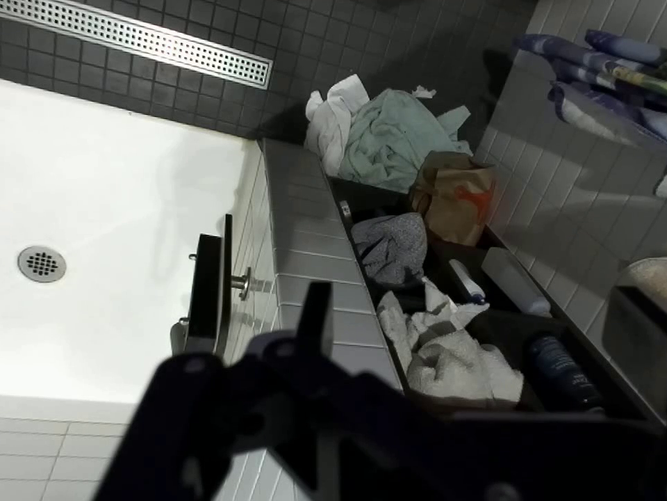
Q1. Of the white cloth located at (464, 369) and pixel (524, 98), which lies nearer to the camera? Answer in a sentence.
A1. Comparing how far the white cloth located at (464, 369) and pixel (524, 98) are from the camera, the nearer is the white cloth located at (464, 369).

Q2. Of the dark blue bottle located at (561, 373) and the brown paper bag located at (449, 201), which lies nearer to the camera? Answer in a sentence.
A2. Comparing how far the dark blue bottle located at (561, 373) and the brown paper bag located at (449, 201) are from the camera, the nearer is the dark blue bottle.

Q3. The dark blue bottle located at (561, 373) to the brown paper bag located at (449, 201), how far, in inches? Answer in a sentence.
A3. distance from the dark blue bottle located at (561, 373) to the brown paper bag located at (449, 201) is roughly 19.4 in

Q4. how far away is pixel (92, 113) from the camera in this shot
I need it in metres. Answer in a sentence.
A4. Pixel (92, 113) sits 1.299 m from the camera.

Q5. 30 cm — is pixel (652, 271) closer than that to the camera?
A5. no

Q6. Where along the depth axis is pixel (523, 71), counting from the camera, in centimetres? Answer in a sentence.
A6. Pixel (523, 71) appears at a camera distance of 131.4 cm.

